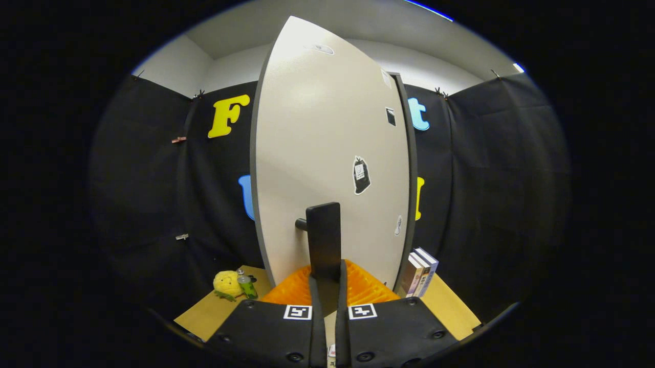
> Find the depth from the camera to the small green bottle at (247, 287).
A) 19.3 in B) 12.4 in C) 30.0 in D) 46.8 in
A)
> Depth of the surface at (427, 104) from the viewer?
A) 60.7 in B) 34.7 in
B)
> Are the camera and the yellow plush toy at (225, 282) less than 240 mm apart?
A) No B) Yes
A)
